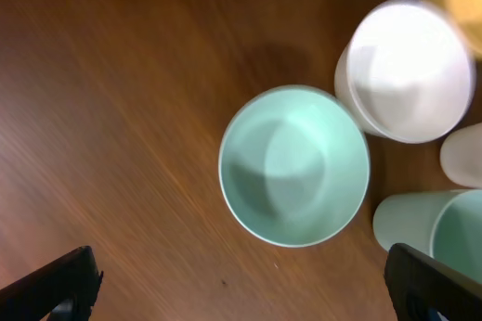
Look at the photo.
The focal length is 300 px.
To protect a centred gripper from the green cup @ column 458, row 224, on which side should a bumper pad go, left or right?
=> right
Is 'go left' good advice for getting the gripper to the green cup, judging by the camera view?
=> no
